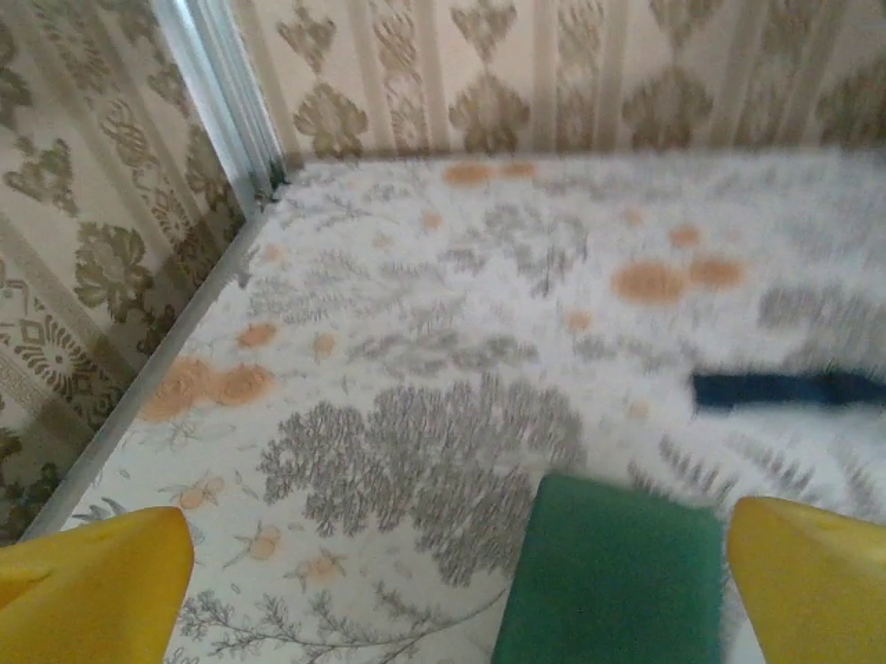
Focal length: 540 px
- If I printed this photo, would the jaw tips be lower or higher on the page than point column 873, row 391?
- Lower
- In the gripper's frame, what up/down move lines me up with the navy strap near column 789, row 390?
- Down: 6.5 cm
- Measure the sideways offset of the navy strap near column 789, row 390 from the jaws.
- Right: 16.1 cm
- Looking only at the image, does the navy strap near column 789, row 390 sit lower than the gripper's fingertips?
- No
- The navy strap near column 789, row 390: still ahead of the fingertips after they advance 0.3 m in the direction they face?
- No
